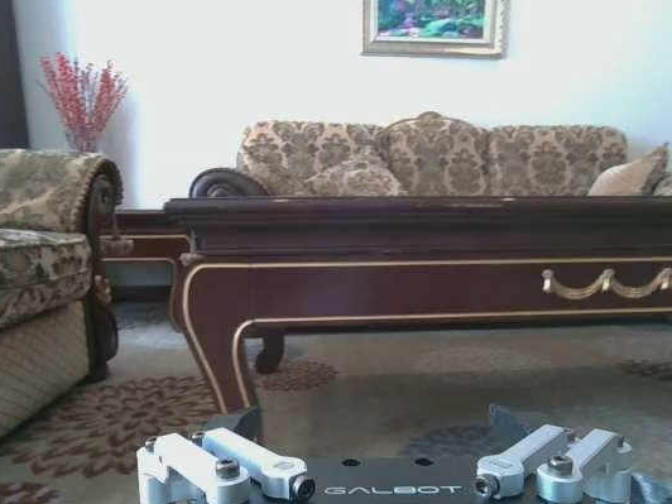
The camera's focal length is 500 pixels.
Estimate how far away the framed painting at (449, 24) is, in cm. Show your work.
Real span ≈ 78.0 cm
Edge pixels: (364, 24), (504, 24)
Span in the image = 504 - 364 = 140 px
Depth = focal length * real span / span in the image = 500 * 78.0 / 140 = 278.6 cm
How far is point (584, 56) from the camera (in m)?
2.829
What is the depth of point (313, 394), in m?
1.364
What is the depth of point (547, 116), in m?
2.871
